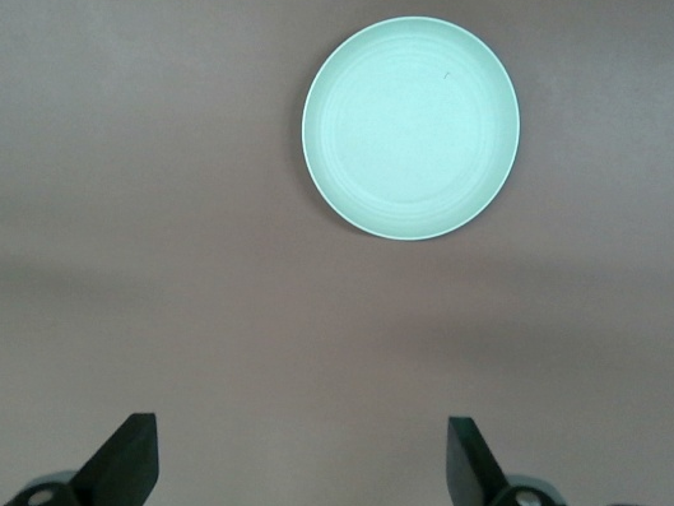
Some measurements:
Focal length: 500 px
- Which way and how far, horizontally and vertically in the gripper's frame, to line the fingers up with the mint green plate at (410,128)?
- Right 9.0 cm, up 14.4 cm.
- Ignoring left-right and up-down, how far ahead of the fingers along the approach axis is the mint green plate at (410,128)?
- 38.0 cm.
